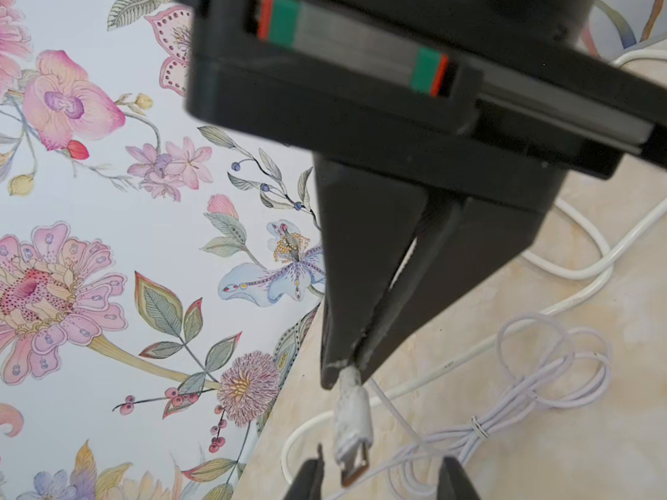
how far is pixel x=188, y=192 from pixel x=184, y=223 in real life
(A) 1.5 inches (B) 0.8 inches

A

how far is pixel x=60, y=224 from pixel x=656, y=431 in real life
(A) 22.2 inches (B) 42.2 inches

A

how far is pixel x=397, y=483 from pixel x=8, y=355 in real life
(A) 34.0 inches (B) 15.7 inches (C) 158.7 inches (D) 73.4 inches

B

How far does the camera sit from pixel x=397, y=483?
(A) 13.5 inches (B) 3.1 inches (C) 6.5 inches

A

